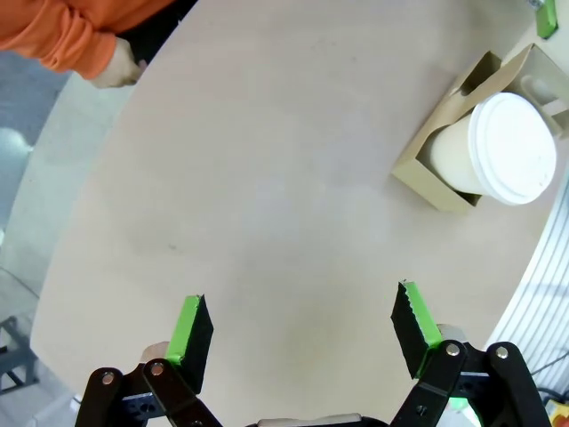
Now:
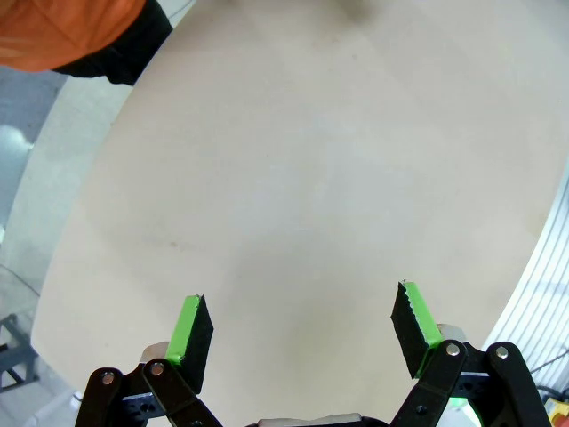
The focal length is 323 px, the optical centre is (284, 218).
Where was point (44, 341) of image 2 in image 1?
[44, 343]
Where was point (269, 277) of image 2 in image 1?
[268, 280]
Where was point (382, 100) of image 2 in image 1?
[381, 103]
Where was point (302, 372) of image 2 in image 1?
[301, 375]
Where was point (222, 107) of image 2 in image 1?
[221, 110]
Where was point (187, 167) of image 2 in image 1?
[186, 170]
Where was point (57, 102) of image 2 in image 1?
[57, 105]
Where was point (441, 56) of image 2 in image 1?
[440, 59]
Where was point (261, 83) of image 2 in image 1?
[260, 86]
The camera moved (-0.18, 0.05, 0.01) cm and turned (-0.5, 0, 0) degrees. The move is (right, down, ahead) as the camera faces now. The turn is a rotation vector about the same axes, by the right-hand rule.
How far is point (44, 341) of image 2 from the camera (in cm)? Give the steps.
In image 1: (44, 343)
Lens distortion: too large to triangulate
Depth ≈ 41.2 cm
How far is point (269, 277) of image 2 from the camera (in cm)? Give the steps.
In image 1: (268, 280)
Lens distortion: small
Without the rotation = (268, 280) rotated by (0.5, 0, 0) degrees = (268, 277)
Parallax in x = 268 - 269 = -1 px, too small to triangulate
Depth ≈ 38.9 cm
